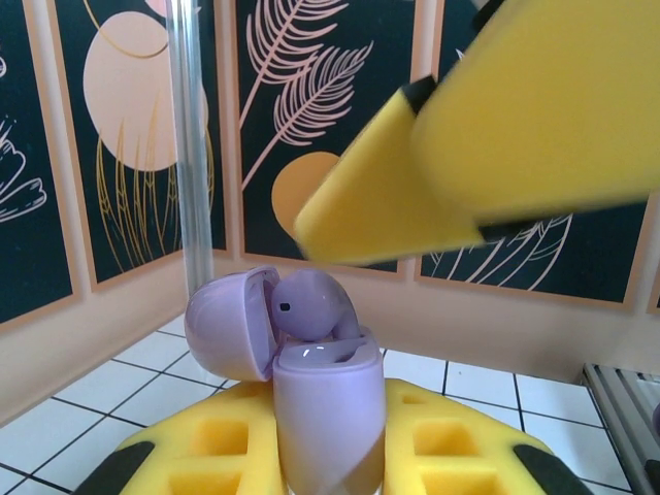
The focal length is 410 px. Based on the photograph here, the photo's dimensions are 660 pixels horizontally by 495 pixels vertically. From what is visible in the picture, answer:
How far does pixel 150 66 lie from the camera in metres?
0.69

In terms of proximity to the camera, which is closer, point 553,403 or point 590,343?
point 553,403

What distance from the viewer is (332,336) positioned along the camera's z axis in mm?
79

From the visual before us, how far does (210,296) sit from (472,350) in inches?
28.35

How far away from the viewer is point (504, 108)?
0.157 ft

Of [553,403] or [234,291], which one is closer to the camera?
[234,291]

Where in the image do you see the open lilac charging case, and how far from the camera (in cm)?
(325, 407), 6.5 cm

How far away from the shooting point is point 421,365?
2.113 ft

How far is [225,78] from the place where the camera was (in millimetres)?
739

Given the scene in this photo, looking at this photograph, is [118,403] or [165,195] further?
[165,195]

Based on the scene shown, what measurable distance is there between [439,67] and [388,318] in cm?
43.1

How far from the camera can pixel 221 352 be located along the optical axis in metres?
0.07

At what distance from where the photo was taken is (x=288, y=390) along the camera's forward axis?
0.220ft

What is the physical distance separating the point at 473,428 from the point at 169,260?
31.41 inches

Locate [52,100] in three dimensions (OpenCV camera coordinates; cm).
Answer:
(-36.6, -19.8, 53.5)

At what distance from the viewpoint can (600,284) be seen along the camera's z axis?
0.62 metres

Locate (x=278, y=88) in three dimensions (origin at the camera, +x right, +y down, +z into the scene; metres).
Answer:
(-0.086, -0.283, 0.712)

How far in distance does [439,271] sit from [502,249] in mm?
108
